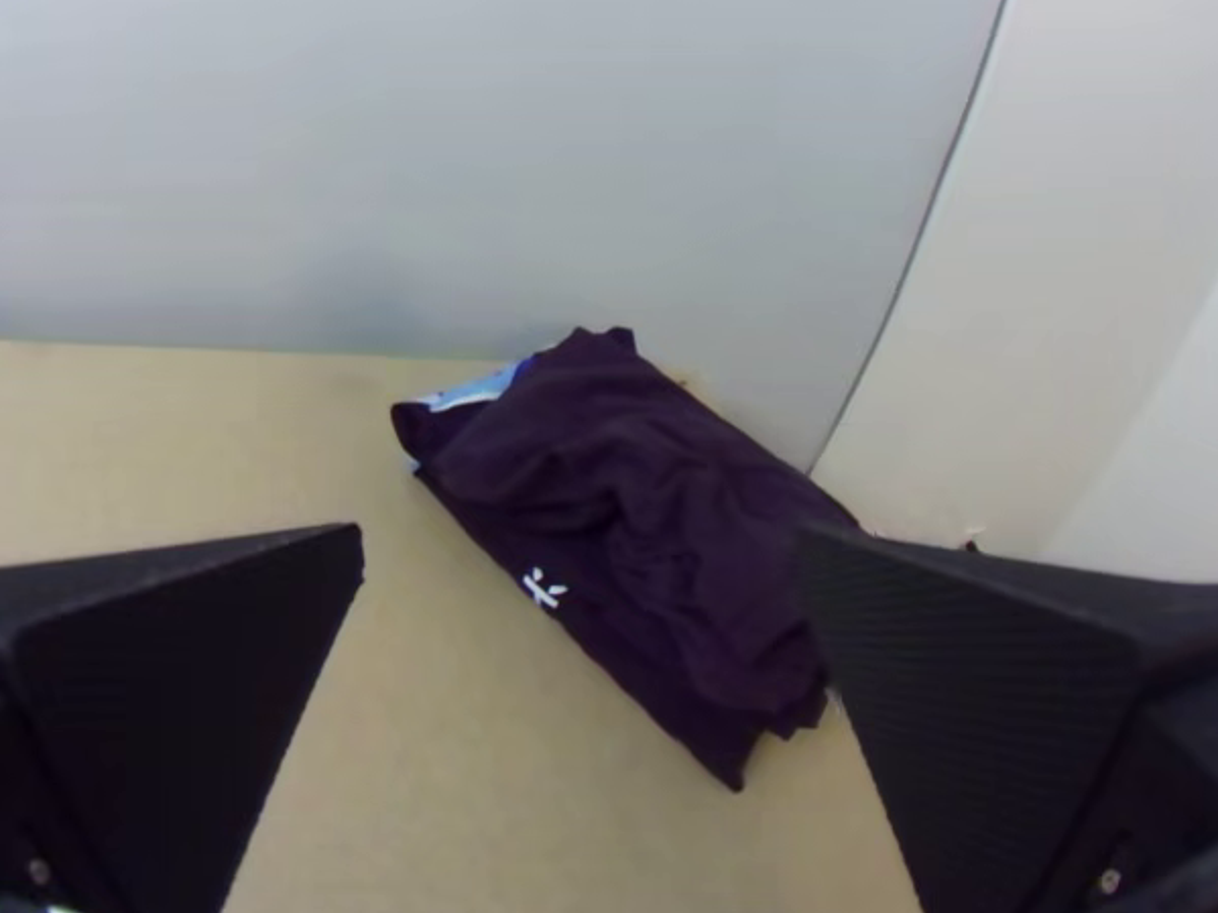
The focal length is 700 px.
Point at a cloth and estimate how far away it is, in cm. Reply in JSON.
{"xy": [619, 497], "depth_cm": 35.5}
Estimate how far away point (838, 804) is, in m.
0.316
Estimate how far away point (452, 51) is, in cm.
49.6
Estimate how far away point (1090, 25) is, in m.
0.517
